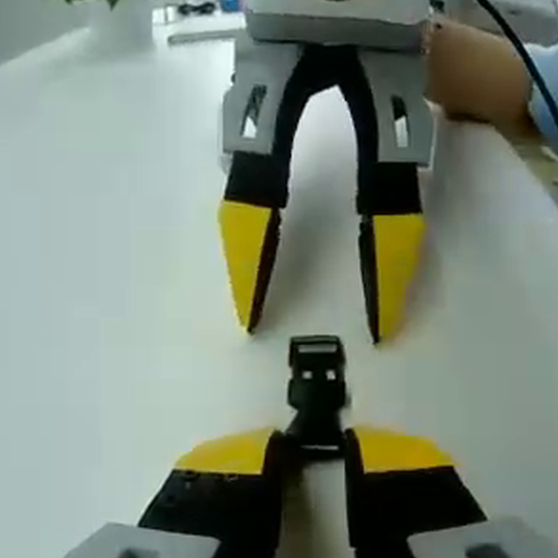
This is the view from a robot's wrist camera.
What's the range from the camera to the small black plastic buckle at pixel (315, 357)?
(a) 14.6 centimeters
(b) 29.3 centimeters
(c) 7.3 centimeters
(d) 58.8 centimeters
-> a
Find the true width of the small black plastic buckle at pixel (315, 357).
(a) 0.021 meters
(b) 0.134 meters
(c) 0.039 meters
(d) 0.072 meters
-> a
